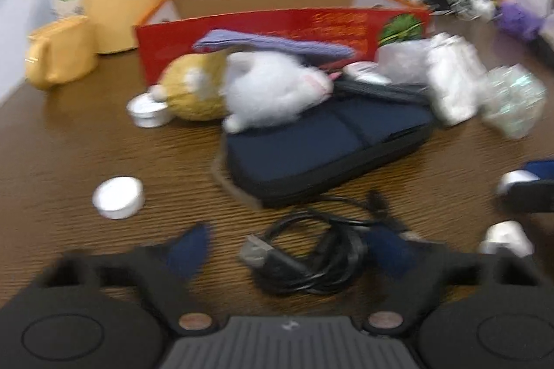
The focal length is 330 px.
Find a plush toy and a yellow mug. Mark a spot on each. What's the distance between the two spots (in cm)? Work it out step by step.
Plush toy: pixel (268, 86), depth ≈ 17.5 cm
Yellow mug: pixel (62, 53), depth ≈ 34.2 cm
Offset across the image ≈ 30.7 cm
Depth offset = 34.2 - 17.5 = 16.7 cm
Straight-line distance = sqrt(offset across the image^2 + depth offset^2) = sqrt(30.7^2 + 16.7^2) = 34.9 cm
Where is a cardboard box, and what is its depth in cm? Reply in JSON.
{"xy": [353, 15], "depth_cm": 31.7}
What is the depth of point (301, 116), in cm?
20.3
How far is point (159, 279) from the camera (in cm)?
7.5
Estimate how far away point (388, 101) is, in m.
0.22
